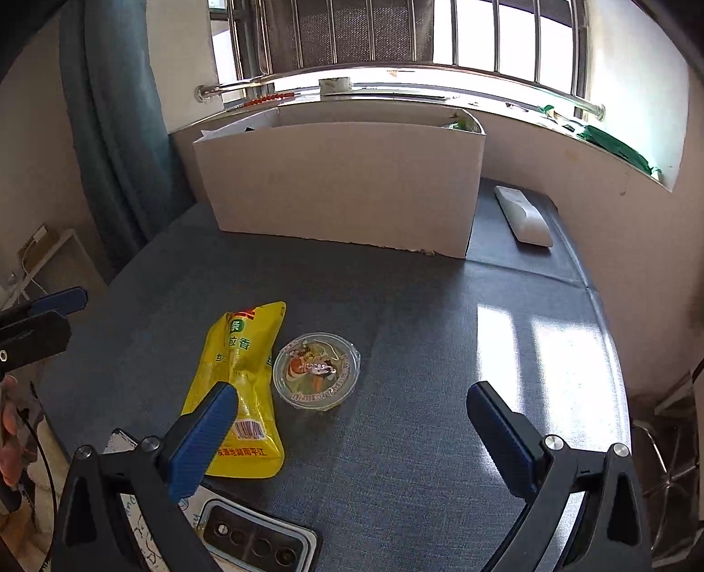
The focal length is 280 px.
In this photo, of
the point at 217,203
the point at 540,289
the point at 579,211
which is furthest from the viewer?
the point at 579,211

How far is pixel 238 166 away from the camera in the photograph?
241 mm

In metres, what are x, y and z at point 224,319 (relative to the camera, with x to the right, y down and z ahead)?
(-0.092, 0.023, 0.186)

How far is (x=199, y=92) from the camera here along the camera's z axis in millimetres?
622

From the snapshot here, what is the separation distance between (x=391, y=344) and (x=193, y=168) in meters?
0.706

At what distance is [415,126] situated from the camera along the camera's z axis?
0.178 m

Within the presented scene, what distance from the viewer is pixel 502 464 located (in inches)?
2.67

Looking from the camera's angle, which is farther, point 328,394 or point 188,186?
point 188,186

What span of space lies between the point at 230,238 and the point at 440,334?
0.250 m

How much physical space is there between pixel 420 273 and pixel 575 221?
40.8 centimetres

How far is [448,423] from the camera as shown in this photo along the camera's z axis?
141 mm

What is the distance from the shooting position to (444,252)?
0.247 m

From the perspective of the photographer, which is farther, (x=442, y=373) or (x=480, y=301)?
(x=480, y=301)

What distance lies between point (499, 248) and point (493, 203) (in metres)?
0.116

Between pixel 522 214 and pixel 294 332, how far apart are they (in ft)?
0.902

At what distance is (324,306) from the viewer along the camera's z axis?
214mm

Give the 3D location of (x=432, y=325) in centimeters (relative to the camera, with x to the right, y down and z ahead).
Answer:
(5.8, 2.8, 19.5)

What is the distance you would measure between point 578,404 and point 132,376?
13.55 inches

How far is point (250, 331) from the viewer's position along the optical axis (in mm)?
155

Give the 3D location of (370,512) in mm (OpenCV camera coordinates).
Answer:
(10, 115, 107)

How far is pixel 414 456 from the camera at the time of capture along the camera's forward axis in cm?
12.8

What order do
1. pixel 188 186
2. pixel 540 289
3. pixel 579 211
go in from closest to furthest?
pixel 540 289
pixel 579 211
pixel 188 186

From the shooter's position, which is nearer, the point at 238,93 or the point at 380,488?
the point at 380,488
